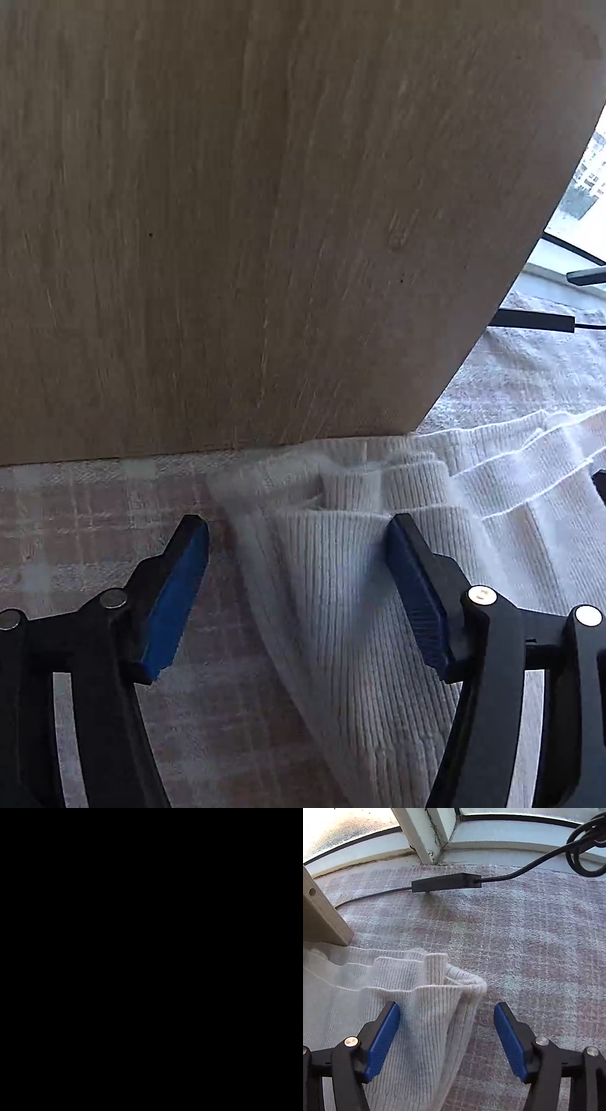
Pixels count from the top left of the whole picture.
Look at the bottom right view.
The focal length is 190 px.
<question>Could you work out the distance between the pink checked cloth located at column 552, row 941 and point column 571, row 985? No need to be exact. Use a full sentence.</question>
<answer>Taking depth into account, the pink checked cloth located at column 552, row 941 and point column 571, row 985 are 39 millimeters apart.</answer>
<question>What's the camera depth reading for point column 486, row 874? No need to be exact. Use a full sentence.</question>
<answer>From the viewpoint of this photo, point column 486, row 874 is 169 millimeters away.</answer>
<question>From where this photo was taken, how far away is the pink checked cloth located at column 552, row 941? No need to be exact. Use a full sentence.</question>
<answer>From where the picture was taken, the pink checked cloth located at column 552, row 941 is about 138 millimeters away.</answer>
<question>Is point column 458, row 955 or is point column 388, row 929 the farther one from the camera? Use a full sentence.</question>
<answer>Of point column 458, row 955 and point column 388, row 929, the more remote from the camera is point column 388, row 929.</answer>
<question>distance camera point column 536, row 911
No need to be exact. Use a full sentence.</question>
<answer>Point column 536, row 911 sits 148 millimeters from the camera.</answer>
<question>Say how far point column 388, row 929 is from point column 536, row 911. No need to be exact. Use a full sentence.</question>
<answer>The Euclidean distance from point column 388, row 929 to point column 536, row 911 measures 141 millimeters.</answer>
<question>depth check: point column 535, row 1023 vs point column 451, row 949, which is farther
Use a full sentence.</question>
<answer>Between point column 535, row 1023 and point column 451, row 949, the one lying at greater depth is point column 451, row 949.</answer>
